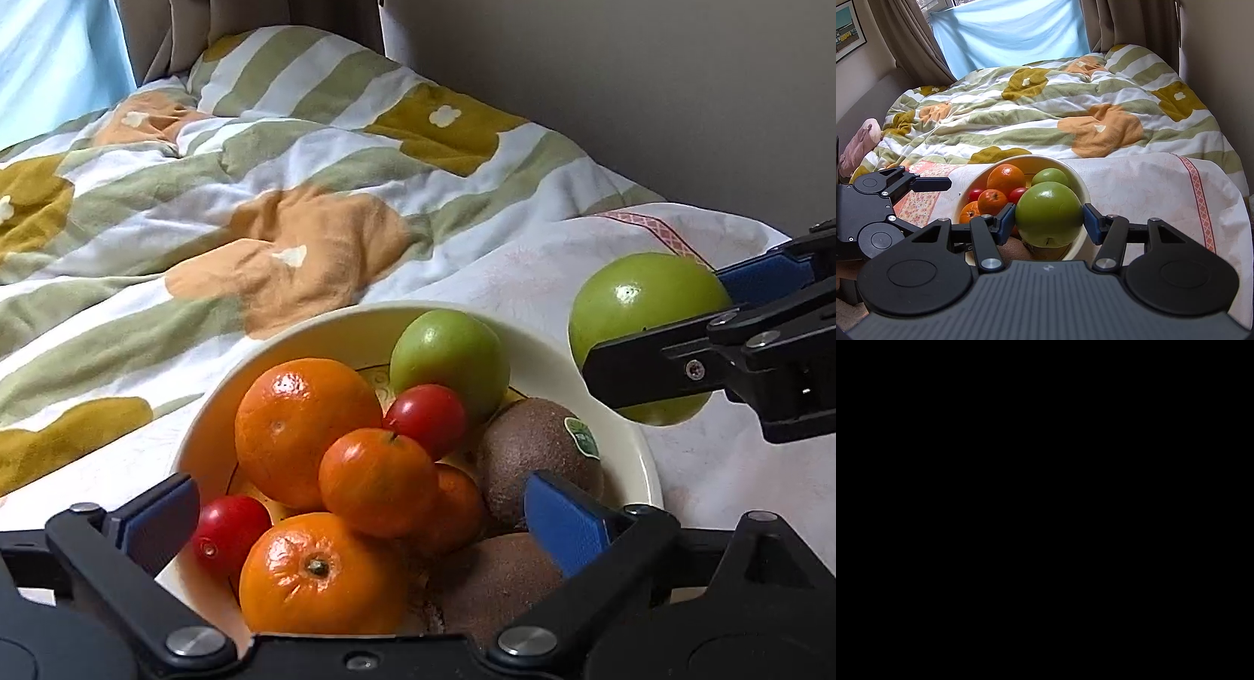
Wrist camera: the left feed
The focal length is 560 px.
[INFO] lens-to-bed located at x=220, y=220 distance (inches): 26.0
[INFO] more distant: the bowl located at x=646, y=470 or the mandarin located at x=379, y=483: bowl
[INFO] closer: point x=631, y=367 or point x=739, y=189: point x=631, y=367
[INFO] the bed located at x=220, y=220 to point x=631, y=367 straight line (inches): 24.6
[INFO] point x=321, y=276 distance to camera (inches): 23.3
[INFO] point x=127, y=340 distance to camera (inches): 20.4
